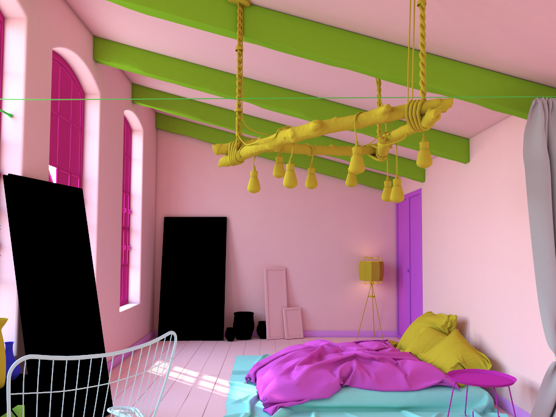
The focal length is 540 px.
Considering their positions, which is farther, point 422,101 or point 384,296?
point 384,296

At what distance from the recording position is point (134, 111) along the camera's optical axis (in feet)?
27.8

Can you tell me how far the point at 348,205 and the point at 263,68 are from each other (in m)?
4.61

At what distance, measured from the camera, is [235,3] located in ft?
14.6

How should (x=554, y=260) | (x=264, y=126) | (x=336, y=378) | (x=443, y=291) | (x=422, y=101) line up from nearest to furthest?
1. (x=422, y=101)
2. (x=554, y=260)
3. (x=336, y=378)
4. (x=443, y=291)
5. (x=264, y=126)

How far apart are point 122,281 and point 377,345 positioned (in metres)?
4.17

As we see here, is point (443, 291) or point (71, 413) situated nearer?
point (71, 413)

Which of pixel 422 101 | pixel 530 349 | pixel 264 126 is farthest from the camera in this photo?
pixel 264 126

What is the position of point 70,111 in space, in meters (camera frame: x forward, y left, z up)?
(6.32, 2.42, 1.13)

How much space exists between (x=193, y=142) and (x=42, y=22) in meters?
5.16

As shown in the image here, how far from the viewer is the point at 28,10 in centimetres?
473

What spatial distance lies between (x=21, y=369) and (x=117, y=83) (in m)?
4.24

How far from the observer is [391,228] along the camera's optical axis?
10.1m

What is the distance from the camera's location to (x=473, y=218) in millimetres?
6297

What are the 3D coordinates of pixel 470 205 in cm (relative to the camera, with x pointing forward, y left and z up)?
(640, -228, 4)

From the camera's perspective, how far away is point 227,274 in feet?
32.6

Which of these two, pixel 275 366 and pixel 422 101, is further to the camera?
pixel 275 366

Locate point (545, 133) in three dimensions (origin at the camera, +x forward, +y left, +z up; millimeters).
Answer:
(4185, -2074, 579)

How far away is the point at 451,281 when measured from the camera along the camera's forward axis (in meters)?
7.02

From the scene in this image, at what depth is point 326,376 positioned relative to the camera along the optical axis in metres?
5.39

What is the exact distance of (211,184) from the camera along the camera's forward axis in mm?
10070

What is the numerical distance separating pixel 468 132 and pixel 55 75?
4642 millimetres

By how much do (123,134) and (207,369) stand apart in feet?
13.0
